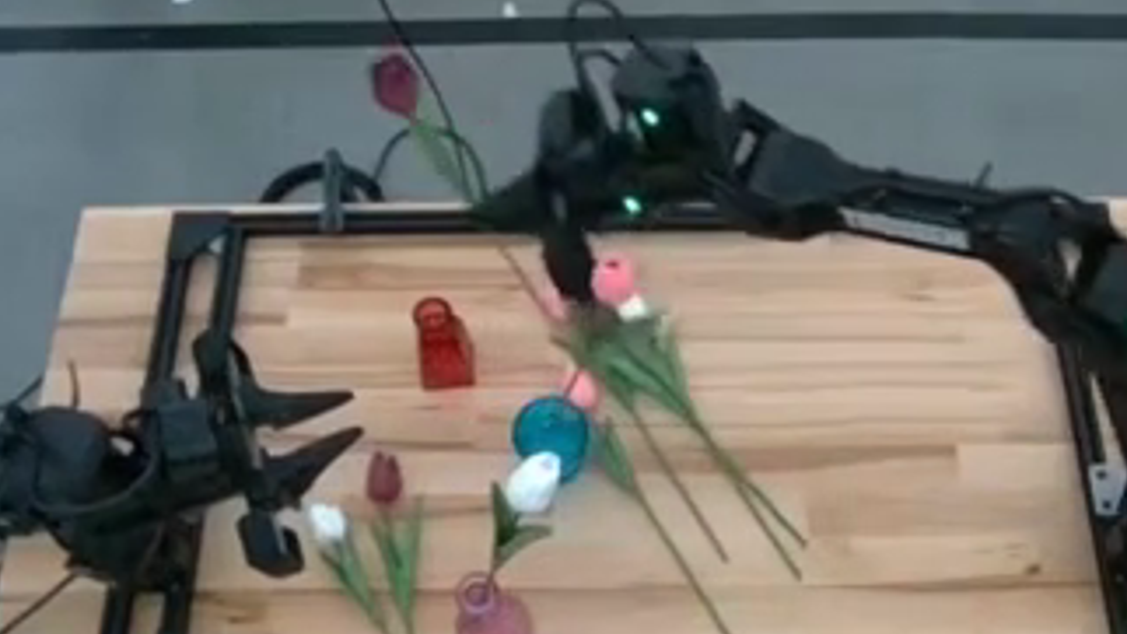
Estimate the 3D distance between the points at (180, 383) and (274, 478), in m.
0.09
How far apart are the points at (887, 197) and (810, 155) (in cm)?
7.0
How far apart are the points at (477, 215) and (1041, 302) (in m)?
0.44
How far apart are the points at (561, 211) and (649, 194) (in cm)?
7.1
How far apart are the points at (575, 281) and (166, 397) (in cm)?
29.9
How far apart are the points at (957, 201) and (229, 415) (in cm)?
54.1
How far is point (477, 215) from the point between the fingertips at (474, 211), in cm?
0.7
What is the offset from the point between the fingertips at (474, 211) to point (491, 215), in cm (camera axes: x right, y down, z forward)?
1.6, 0.4, -1.0
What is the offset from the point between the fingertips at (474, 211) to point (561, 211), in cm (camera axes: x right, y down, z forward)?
7.4, 0.6, -3.9
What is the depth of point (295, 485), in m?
0.83
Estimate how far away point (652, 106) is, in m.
0.79
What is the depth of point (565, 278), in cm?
83.8
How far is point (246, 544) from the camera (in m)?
0.78
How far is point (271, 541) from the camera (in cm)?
77.2
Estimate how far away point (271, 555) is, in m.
0.77
